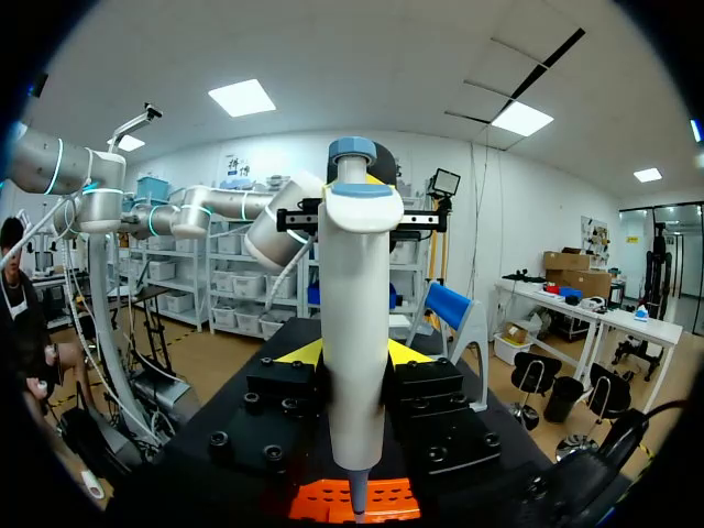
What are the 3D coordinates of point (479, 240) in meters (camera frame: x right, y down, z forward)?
(1.571, -0.214, 2.687)

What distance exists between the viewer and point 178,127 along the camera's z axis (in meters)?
2.07

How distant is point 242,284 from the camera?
2136mm

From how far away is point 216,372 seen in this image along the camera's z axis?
61.17 inches

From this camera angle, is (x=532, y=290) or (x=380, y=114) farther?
(x=380, y=114)

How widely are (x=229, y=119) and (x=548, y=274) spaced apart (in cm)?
488.1

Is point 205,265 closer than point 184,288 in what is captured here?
No

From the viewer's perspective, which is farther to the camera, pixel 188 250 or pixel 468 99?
pixel 188 250

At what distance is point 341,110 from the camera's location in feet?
7.37

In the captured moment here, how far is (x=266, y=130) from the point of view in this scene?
262.9 cm

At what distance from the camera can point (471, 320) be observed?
0.38 metres

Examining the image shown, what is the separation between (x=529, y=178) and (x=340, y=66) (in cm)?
301.0

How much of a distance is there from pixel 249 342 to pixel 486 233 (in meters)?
3.17

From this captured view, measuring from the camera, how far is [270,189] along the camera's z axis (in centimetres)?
221.5

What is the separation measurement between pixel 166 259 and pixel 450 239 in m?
4.08

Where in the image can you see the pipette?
[354,319]

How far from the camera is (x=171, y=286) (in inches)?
89.96

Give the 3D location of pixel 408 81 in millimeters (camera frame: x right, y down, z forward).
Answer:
(472, -1590, 1631)
